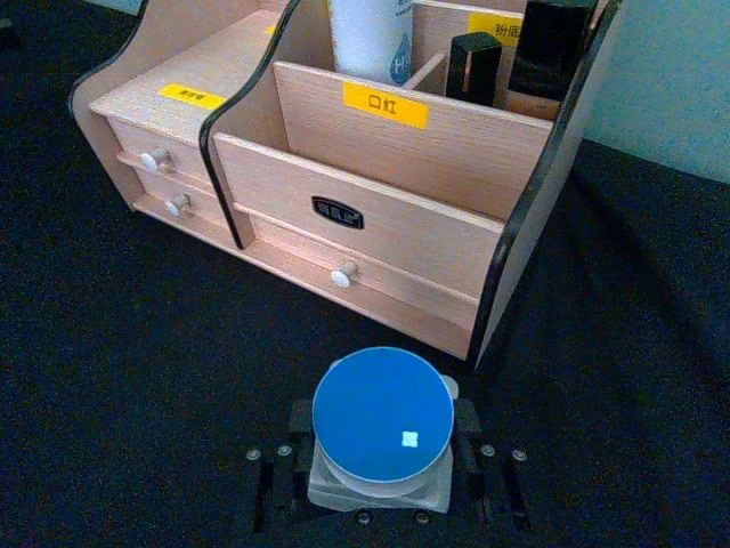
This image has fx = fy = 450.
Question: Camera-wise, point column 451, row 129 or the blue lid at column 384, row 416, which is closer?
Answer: blue lid at column 384, row 416

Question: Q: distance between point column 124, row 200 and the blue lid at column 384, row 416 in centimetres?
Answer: 27.9

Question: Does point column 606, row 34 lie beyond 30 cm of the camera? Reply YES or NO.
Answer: NO.

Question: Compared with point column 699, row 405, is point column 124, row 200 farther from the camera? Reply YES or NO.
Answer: YES.

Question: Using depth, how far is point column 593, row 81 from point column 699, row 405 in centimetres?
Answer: 16.6

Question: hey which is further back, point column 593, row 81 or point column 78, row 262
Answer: point column 78, row 262

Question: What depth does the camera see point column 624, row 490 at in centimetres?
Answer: 19.7

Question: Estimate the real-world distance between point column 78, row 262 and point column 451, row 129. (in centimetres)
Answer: 26.4

